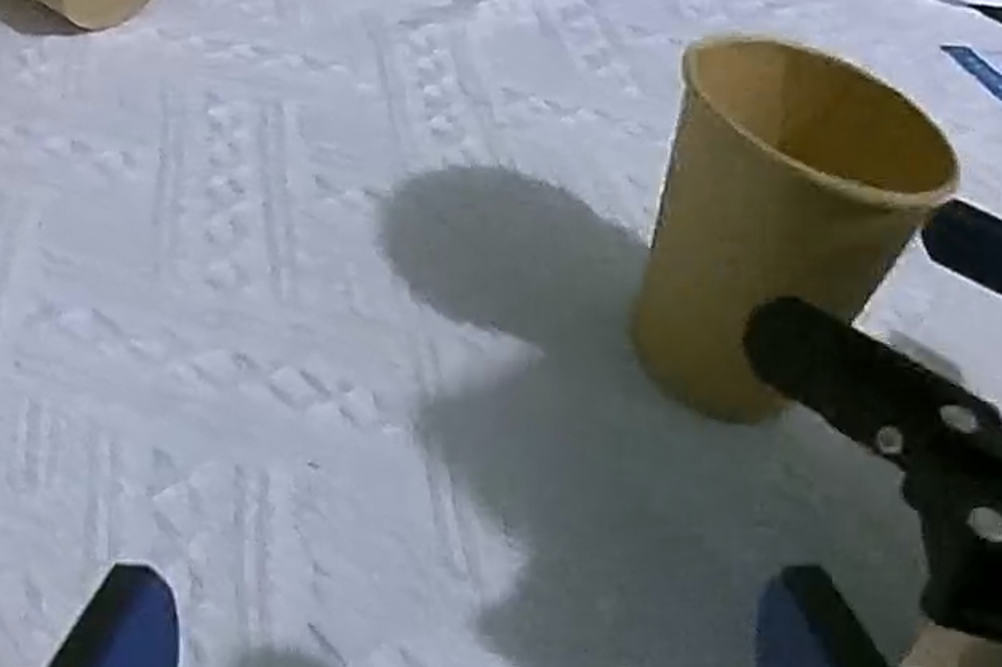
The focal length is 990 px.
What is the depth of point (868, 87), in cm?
23.4
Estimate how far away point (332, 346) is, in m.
0.237
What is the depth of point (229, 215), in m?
0.262
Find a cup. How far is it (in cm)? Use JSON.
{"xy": [788, 221], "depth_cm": 19.9}
